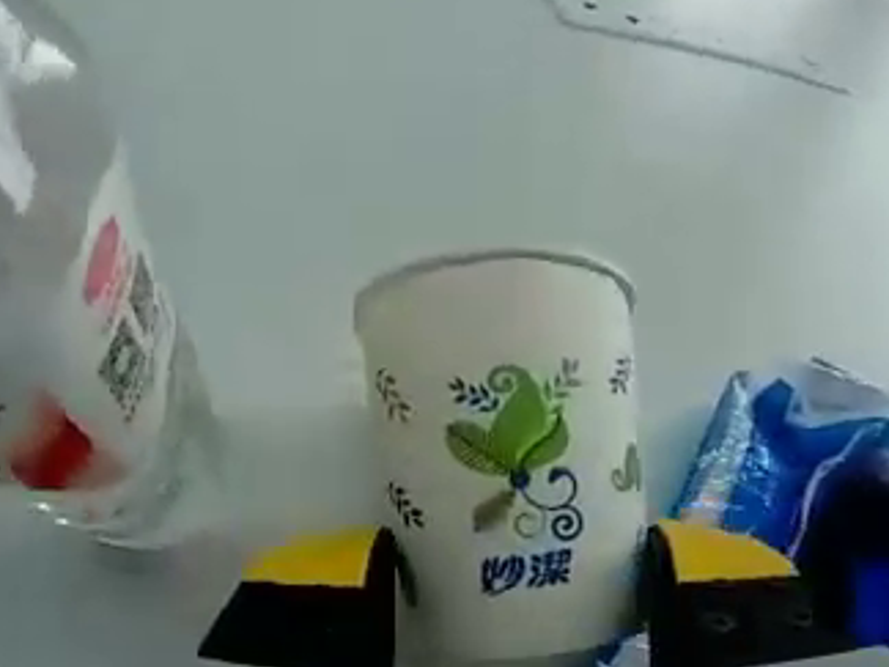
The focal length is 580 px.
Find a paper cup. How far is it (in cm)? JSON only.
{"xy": [500, 377], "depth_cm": 10.3}
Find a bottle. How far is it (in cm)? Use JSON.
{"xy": [56, 371], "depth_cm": 5.9}
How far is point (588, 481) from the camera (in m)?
0.098
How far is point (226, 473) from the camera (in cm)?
14.5
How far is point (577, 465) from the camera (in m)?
0.099
